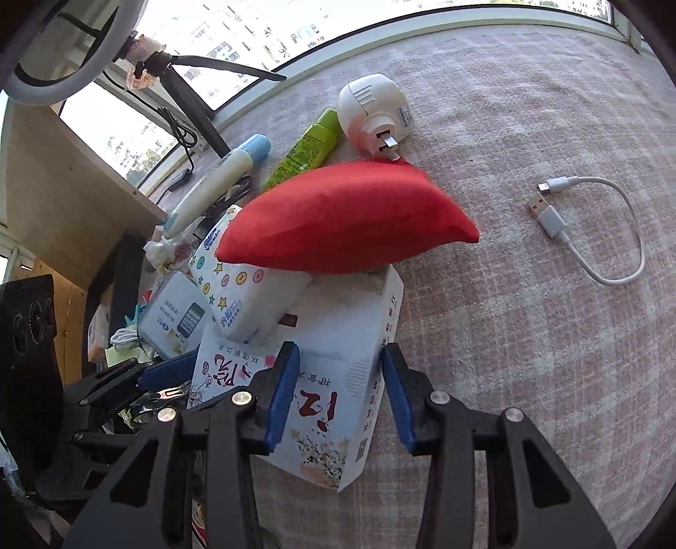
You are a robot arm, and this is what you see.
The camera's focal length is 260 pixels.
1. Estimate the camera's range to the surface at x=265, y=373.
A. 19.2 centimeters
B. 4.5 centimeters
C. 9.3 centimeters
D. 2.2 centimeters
C
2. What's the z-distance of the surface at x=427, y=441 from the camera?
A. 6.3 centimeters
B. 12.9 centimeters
A
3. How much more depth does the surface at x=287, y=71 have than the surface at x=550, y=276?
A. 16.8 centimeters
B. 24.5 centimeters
A
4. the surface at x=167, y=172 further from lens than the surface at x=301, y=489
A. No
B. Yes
B
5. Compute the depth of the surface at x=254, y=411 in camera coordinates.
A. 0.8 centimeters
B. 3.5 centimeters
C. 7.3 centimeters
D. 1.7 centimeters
C
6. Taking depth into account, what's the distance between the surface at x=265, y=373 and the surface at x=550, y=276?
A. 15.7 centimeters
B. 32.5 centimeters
A
